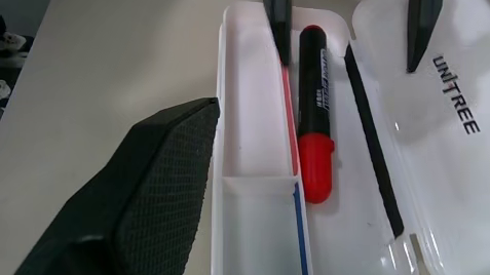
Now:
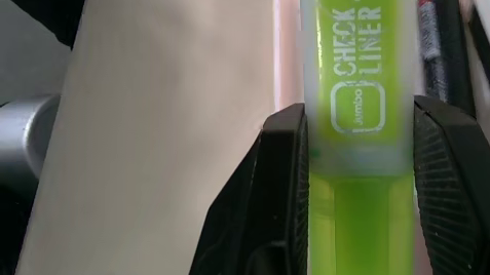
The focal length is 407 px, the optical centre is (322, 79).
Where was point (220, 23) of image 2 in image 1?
[176, 54]
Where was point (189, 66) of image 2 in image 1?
[148, 78]
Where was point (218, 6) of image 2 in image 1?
[175, 42]
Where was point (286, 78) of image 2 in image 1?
[224, 97]
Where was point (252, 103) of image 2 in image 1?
hidden
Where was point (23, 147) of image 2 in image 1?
out of view
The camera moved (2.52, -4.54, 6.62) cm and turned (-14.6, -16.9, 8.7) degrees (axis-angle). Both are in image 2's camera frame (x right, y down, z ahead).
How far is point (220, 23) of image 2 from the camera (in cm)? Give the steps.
Match in image 1: (176, 54)
Lens distortion: small
Corrected for the turn = (176, 54) rotated by (14.6, 16.9, -8.7) degrees = (289, -36)
Parallax in x = 289 − 220 = 69 px
Pixels from centre = 289 − 322 = -33 px
Depth = (focal length × move right − pixels from centre × move ahead) / parallax = (407 × 2.52 − (-33) × 6.62) / 69 = (1025.64 − (-218.46)) / 69 = 1244.1 / 69 = 18.0 cm
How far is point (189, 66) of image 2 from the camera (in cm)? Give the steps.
Match in image 1: (148, 78)
Lens distortion: small
Corrected for the turn = (148, 78) rotated by (14.6, 16.9, -8.7) degrees = (269, -8)
Parallax in x = 269 − 189 = 80 px
Pixels from centre = 269 − 322 = -53 px
Depth = (focal length × move right − pixels from centre × move ahead) / parallax = (407 × 2.52 − (-53) × 6.62) / 80 = (1025.64 − (-350.86)) / 80 = 1376.5 / 80 = 17.2 cm
